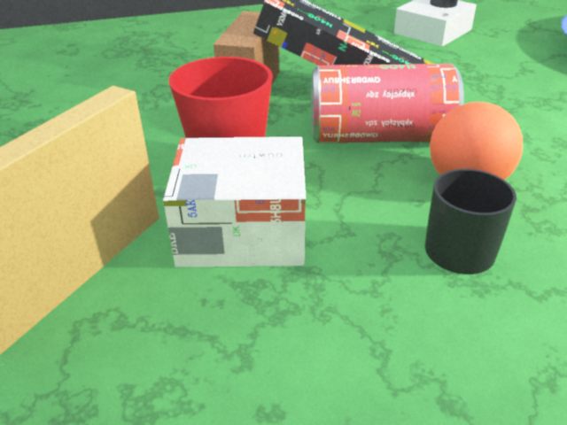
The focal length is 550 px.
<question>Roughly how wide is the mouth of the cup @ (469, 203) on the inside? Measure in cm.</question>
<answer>~4.6 cm.</answer>
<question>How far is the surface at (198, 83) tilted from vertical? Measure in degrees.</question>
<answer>~8°.</answer>
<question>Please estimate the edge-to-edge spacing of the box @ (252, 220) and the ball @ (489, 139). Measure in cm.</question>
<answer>~10.2 cm.</answer>
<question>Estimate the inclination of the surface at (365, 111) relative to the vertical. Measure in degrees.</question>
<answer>~17°.</answer>
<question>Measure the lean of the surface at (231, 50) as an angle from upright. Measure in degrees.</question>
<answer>~1°.</answer>
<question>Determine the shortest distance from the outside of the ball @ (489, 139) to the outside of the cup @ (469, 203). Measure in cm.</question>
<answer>~2.7 cm.</answer>
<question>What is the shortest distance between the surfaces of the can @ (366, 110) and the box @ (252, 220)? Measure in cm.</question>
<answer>~6.5 cm.</answer>
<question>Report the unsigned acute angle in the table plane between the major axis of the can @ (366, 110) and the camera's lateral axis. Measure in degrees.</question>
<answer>~0°.</answer>
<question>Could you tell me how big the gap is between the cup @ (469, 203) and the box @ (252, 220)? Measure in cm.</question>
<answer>~8.2 cm.</answer>
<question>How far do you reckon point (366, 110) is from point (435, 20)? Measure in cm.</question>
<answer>~28.2 cm.</answer>
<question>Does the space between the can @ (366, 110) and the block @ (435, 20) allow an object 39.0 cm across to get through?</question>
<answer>No.</answer>
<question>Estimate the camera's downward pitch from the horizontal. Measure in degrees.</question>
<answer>~38°.</answer>
